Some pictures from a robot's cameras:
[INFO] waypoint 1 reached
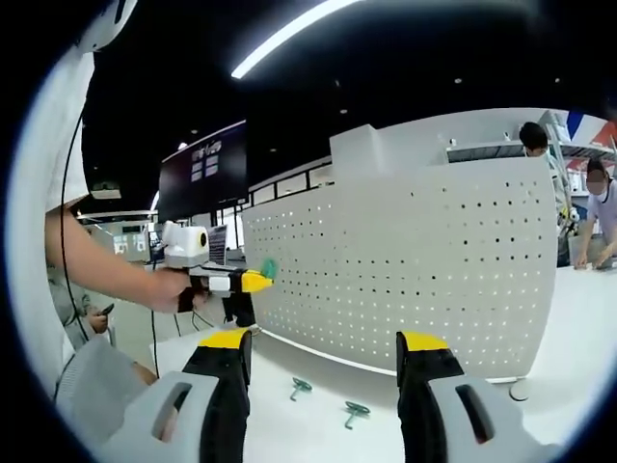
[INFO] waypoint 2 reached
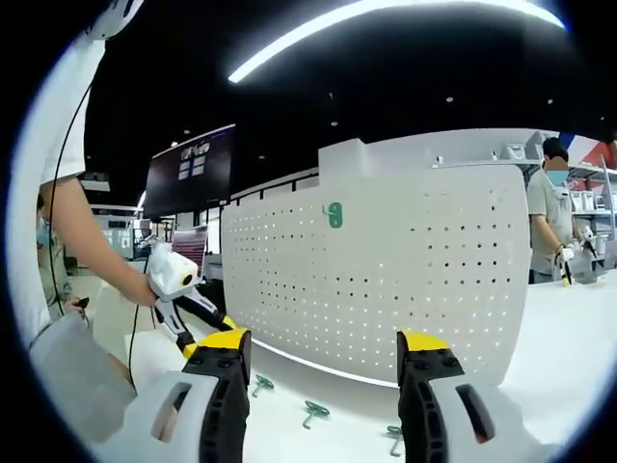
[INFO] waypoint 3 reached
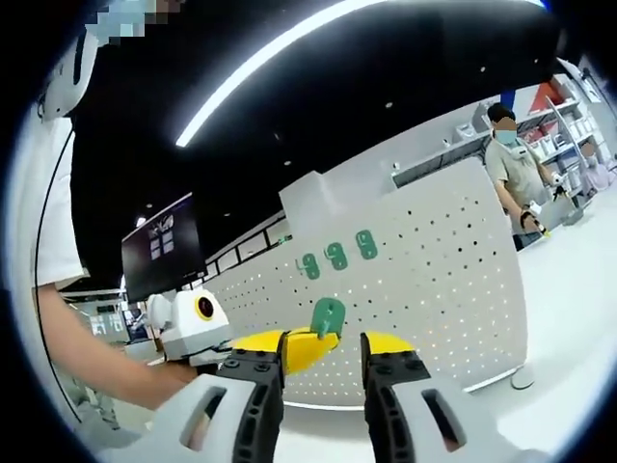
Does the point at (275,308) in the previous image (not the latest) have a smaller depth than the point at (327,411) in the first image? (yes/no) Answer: No.
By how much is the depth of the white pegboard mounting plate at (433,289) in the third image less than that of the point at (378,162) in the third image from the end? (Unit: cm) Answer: 237.4 cm.
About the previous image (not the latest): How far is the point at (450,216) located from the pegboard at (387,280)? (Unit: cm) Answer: 13.8 cm.
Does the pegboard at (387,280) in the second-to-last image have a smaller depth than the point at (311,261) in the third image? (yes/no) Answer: Yes.
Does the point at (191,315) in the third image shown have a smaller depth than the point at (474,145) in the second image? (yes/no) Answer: Yes.
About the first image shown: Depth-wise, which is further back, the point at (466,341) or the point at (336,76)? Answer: The point at (336,76).
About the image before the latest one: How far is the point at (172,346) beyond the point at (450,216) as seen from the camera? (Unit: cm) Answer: 12.7 cm.
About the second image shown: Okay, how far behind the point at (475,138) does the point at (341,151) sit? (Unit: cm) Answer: 101.0 cm.
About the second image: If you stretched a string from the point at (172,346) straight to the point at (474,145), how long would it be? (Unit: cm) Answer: 329.3 cm.
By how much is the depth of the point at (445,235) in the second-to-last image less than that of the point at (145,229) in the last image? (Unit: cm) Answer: 46.0 cm.
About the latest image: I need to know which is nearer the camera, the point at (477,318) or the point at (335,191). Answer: The point at (477,318).
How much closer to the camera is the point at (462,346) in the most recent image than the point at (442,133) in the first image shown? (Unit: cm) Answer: 188.3 cm.
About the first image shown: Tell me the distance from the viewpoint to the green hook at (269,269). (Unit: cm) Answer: 30.3 cm.
